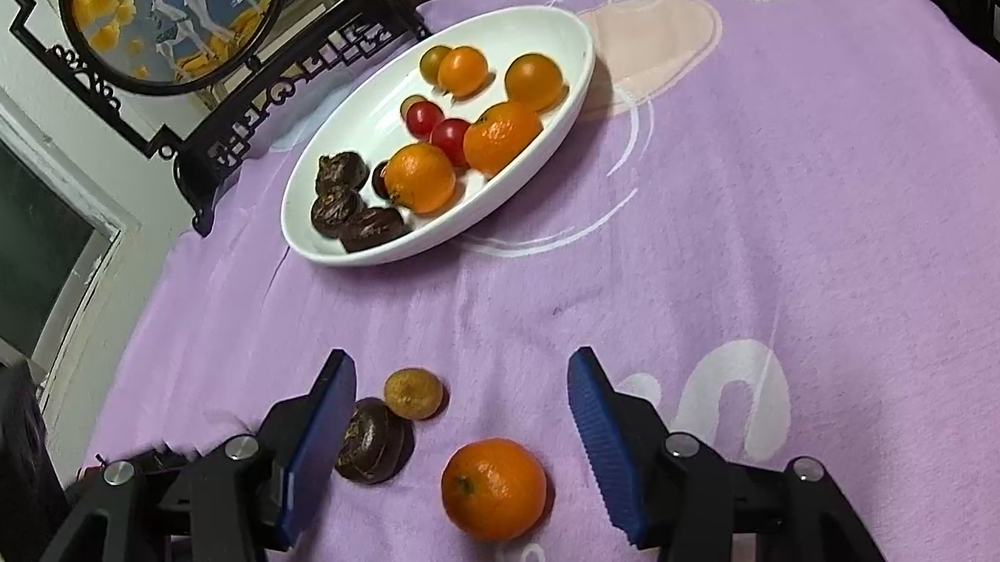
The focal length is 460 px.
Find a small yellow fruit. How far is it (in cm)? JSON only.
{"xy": [412, 393], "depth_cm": 18.7}
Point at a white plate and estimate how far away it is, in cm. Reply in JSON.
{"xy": [566, 33], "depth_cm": 28.7}
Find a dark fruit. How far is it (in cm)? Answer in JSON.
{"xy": [370, 439], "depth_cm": 18.0}
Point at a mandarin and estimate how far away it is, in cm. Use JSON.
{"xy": [492, 489], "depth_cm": 13.4}
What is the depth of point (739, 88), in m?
0.206
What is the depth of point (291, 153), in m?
0.512
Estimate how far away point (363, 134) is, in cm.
39.0
